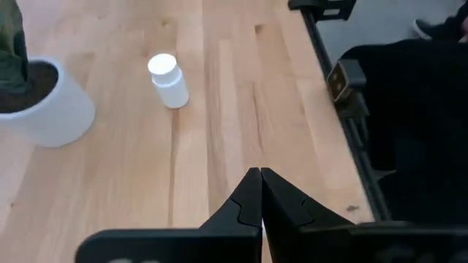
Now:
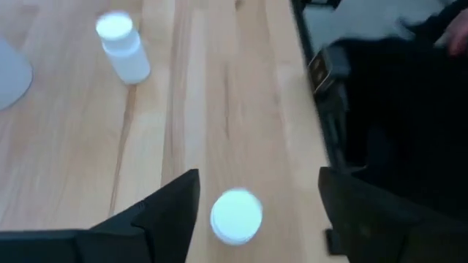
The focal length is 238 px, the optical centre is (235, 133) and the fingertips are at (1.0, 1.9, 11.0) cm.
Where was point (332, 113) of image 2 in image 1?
[353, 118]
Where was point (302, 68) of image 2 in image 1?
[321, 81]
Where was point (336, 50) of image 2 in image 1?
[350, 63]
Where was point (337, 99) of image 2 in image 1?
[356, 106]
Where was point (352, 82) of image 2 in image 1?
[369, 89]
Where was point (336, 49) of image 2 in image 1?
[350, 62]
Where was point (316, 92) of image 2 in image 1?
[337, 100]
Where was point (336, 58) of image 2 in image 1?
[352, 70]
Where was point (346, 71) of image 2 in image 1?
[362, 81]
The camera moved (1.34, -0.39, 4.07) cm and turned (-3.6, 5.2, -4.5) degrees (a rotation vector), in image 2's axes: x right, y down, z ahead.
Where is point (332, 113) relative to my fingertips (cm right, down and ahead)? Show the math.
Match in image 1: (353, 118)
Lens distortion: small
Without the rotation = (353, 118) rotated by (3.6, -5.2, 4.5) degrees = (329, 112)
Disparity in x = 329 − 332 = -3 px, too small to triangulate
Depth by eye ≈ 28.1 cm
Right of the camera = (x − centre x) × depth ÷ focal length = (332 − 235) × 28.1 ÷ 238 = 11.5 cm
Down from the camera = (y − centre y) × depth ÷ focal length = (113 − 133) × 28.1 ÷ 238 = -2.4 cm
Offset = (right, down, depth) − fingertips = (11.5, -2.4, 28.1) − (1.0, 1.9, 11.0) = (10.5, -4.3, 17.1) cm
Between the fingers? no
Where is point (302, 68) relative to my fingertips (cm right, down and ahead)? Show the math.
Match in image 1: (321, 81)
Lens distortion: small
Without the rotation = (321, 81) rotated by (3.6, -5.2, 4.5) degrees = (303, 73)
Disparity in y = 73 − 68 = 5 px, too small to triangulate
Depth by eye ≈ 32.9 cm
Right of the camera ≈ 9.3 cm
Down from the camera ≈ -9.2 cm
Offset = (right, down, depth) − fingertips = (9.3, -9.2, 32.9) − (1.0, 1.9, 11.0) = (8.3, -11.1, 21.9) cm
Between the fingers? no
